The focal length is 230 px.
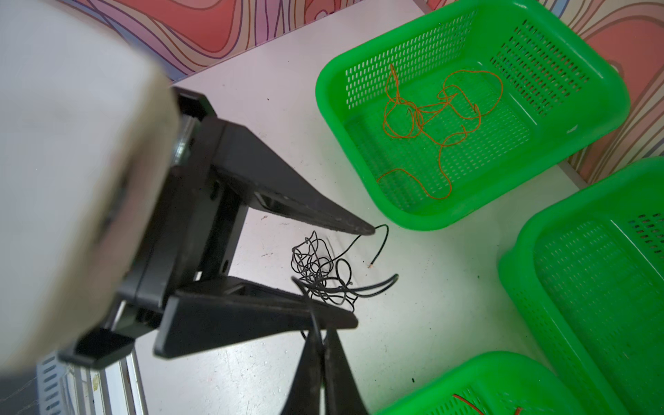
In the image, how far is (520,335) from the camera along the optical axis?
0.311 metres

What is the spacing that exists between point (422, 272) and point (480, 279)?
8.2 centimetres

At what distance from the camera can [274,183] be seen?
0.318 ft

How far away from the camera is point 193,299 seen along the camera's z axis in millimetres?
80

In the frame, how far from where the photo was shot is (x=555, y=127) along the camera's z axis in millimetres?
363

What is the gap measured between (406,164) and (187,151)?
35.5 centimetres

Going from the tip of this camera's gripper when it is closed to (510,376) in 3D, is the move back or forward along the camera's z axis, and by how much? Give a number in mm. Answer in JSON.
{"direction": "forward", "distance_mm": 126}

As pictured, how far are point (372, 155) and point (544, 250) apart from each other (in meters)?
0.283

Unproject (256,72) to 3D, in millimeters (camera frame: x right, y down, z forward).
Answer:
(-125, -251, 464)

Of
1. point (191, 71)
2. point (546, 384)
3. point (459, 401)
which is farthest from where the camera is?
point (191, 71)

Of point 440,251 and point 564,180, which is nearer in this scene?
point 440,251

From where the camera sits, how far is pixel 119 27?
41.4 centimetres

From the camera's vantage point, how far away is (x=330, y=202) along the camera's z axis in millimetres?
105

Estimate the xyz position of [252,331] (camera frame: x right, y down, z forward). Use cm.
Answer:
(-2.5, 4.4, 8.8)

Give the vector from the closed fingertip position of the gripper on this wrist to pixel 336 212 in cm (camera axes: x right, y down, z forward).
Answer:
(0.9, -4.8, 1.2)

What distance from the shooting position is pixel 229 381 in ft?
1.024

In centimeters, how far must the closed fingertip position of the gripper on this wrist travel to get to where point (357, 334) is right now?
26.0

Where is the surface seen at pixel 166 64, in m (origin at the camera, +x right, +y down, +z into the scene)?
(-0.324, -0.285, 0.495)

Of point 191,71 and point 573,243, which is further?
point 191,71

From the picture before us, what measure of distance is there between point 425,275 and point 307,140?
28.0 centimetres

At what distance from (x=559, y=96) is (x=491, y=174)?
0.155m

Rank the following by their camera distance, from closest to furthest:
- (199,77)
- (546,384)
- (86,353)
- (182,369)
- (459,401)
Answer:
(86,353)
(546,384)
(459,401)
(182,369)
(199,77)

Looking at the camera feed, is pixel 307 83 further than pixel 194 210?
Yes

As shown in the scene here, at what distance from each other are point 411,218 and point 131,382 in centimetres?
42.3

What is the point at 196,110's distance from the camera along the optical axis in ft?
0.335

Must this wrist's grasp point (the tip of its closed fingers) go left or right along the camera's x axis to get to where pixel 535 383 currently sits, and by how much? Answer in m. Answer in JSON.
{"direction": "right", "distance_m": 0.203}

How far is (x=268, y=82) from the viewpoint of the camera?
0.456 metres
